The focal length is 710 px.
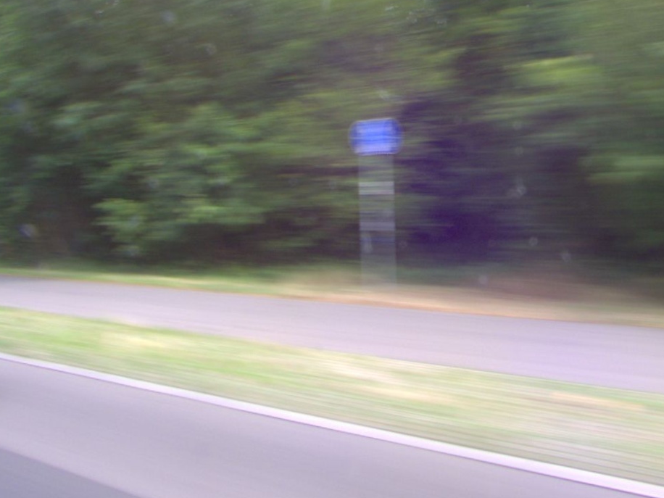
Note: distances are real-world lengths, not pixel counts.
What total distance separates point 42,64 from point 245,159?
881cm

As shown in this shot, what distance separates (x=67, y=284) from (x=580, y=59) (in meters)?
12.0

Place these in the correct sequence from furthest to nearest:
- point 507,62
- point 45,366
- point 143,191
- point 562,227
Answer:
point 143,191
point 507,62
point 562,227
point 45,366

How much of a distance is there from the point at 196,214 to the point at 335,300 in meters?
5.31

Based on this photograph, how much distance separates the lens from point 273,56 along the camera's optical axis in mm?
19201

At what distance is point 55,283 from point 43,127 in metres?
5.02

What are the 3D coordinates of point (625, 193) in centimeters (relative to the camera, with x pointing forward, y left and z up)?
(1094, -476, 86)

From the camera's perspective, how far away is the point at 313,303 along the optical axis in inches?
486

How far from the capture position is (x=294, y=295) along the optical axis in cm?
1331

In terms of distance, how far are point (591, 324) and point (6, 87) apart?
656 inches

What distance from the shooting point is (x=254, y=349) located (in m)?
8.52

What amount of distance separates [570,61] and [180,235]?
10.1m

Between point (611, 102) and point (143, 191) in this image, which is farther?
point (143, 191)

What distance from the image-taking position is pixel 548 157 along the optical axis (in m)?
12.2

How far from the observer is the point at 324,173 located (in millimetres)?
18737

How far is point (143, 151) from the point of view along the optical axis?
19.3 m

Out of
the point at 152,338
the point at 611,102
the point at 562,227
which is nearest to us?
the point at 152,338

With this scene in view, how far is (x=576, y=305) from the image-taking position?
10.8 meters

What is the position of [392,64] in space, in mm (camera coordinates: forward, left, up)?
(17717, -1531, 4442)

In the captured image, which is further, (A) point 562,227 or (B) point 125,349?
(A) point 562,227

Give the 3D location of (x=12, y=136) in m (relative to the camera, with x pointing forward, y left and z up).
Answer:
(20.87, 8.40, 2.95)

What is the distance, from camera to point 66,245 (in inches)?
895

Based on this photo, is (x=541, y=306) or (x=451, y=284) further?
(x=451, y=284)
